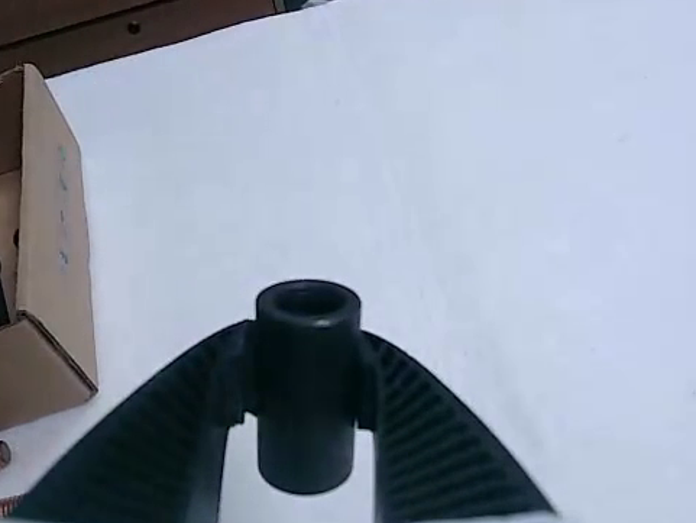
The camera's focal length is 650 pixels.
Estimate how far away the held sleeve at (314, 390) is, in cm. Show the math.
Real size ≈ 4.1 cm
Opposite edges: (310, 495), (319, 280)
Size in the image = √((319 − 310)² + (495 − 280)²) = 215 px
Depth = focal length × real size / size in the image = 650 × 4.1 / 215 = 12.4 cm
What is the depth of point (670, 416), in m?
0.188
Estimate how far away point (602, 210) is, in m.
0.237
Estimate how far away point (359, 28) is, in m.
0.336
